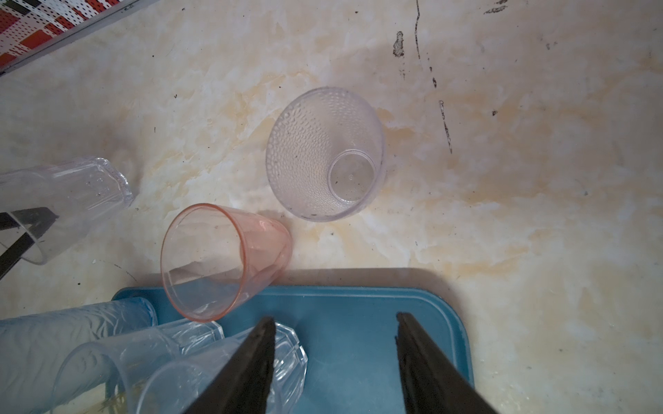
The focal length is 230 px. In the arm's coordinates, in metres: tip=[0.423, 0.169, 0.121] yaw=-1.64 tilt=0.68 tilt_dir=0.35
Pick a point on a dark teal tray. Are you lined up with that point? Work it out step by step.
Dark teal tray: at (344, 322)
Spot straight below the gripper: (371, 290)
Gap right in the image ≈ -0.025 m
Gap up in the image ≈ -0.028 m
Image right, in the arm's axes = (cos(yaw), sin(yaw)) = (cos(-1.64), sin(-1.64)) = (-0.069, -0.998)
Image up, in the arm's axes = (-sin(yaw), cos(yaw)) = (0.998, -0.069)
Move = gap right × image right + gap up × image up = -0.025 × (-0.069, -0.998) + (-0.028) × (0.998, -0.069) = (-0.026, 0.027) m
Target = tip + move = (0.423, 0.169) + (-0.026, 0.027) = (0.397, 0.196) m
Length of the move = √((-0.026)² + 0.027²) = 0.037 m
Lined up (within 0.02 m)? 0.037 ≥ 0.02, so no
